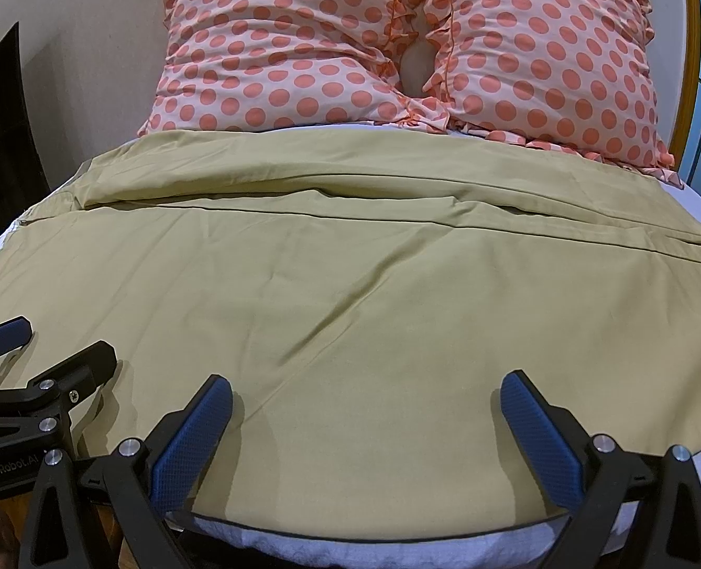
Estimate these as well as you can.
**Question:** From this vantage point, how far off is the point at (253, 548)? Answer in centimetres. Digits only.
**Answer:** 7.2

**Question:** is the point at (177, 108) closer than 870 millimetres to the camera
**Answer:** yes

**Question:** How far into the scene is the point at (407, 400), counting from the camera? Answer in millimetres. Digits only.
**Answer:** 110

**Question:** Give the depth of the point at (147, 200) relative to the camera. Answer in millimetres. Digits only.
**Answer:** 254

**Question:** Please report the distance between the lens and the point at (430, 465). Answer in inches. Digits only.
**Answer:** 3.6

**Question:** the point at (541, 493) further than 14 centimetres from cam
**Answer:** no

